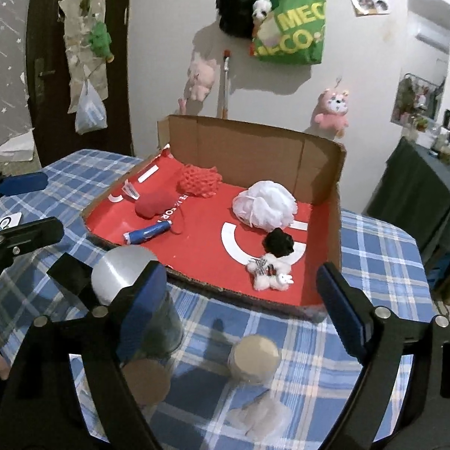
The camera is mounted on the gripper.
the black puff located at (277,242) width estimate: 4.5 cm.
